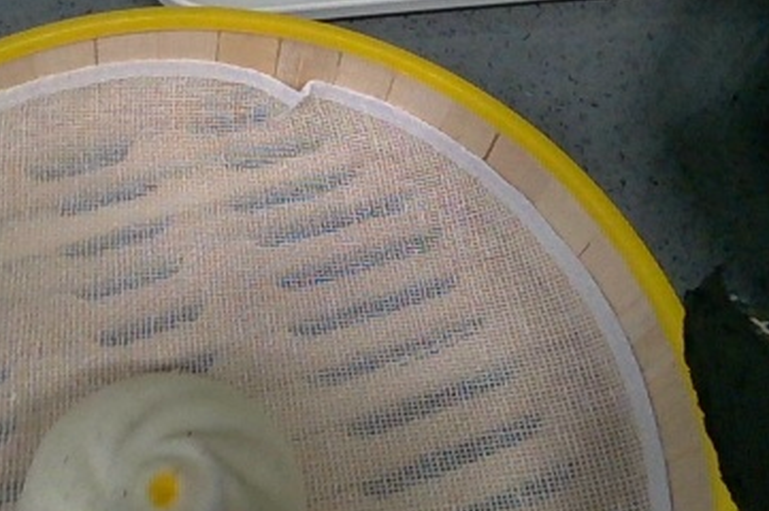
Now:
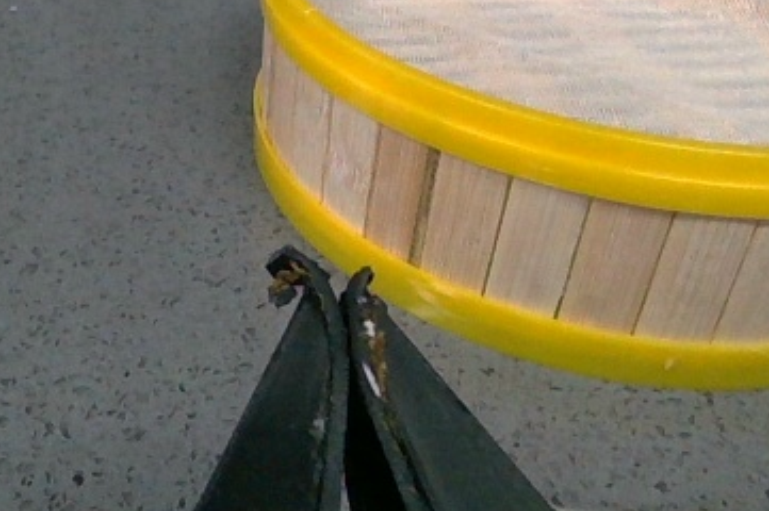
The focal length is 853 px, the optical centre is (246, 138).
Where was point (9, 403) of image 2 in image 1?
out of view
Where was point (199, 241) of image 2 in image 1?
out of view
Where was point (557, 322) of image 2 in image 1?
out of view
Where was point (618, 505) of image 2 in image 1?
out of view
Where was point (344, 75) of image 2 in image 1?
out of view
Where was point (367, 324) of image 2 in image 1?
on the gripper
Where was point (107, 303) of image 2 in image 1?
out of view
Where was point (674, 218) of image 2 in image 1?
out of view
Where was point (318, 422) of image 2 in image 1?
on the gripper
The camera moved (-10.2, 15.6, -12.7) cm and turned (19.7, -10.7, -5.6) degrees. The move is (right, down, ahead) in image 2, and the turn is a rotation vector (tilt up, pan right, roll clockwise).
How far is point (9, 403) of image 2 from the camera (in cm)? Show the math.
Same point in image 1: out of view, so can't triangulate
Estimated depth ≈ 19.6 cm
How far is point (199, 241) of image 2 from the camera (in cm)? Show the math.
Same point in image 1: out of view, so can't triangulate
Estimated depth ≈ 25.1 cm
